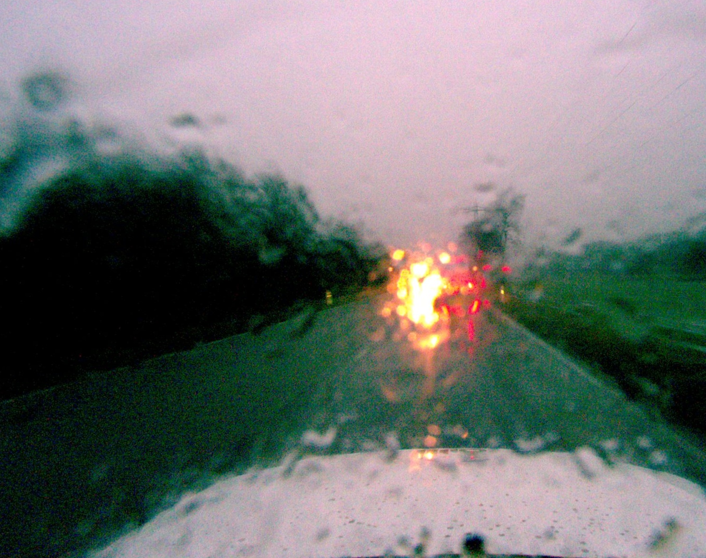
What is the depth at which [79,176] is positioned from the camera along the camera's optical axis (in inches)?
623

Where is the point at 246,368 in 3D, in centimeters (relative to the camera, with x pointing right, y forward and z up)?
(-168, 832, -149)

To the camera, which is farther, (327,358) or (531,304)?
(531,304)

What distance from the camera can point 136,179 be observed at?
17660 mm

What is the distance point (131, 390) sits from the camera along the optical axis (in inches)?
276

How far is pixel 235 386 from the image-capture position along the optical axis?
7089mm

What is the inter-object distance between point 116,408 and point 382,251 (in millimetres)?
52403

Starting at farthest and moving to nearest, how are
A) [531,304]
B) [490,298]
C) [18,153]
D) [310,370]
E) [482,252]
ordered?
[482,252] > [490,298] > [531,304] > [18,153] > [310,370]

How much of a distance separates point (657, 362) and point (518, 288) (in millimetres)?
17175

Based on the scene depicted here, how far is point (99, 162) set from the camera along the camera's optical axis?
16037mm

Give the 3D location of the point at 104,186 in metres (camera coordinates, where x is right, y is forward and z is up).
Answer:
(-7.41, 16.03, 2.85)

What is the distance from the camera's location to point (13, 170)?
14.6 meters

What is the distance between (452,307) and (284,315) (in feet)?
23.2

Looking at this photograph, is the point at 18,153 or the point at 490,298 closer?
the point at 18,153

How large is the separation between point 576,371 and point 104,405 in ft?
21.4

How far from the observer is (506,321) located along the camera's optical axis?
76.6 ft

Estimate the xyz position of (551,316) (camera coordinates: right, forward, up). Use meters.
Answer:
(6.49, 14.15, -1.23)

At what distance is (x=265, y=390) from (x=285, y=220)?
101 ft

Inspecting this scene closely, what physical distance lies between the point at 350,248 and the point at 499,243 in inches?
563

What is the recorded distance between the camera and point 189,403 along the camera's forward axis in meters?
6.18

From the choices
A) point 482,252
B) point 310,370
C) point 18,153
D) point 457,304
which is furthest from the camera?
point 482,252

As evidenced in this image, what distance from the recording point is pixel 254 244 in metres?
26.3

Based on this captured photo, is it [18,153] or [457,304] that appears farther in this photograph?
[457,304]
